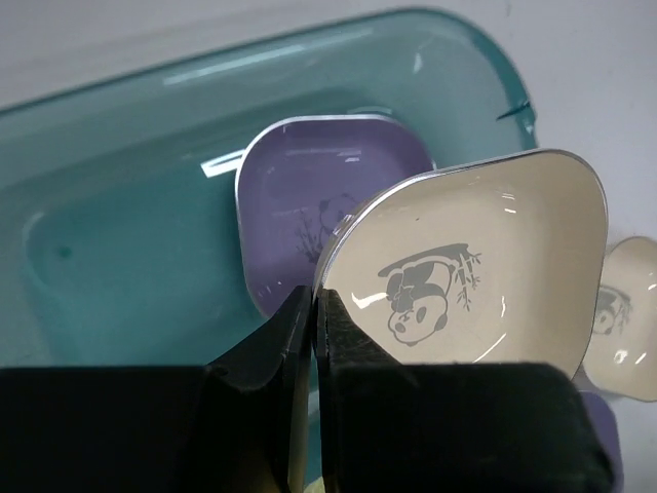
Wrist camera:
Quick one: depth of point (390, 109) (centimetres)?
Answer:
Roughly 31.0 centimetres from the viewpoint.
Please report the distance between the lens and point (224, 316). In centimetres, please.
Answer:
28.3 centimetres or so.
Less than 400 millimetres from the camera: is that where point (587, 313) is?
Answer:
yes
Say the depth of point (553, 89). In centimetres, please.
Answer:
Depth: 36.1 centimetres.
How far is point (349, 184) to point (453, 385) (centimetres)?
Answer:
Straight line: 27.2 centimetres.
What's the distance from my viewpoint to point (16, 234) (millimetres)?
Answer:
Roughly 236 millimetres.
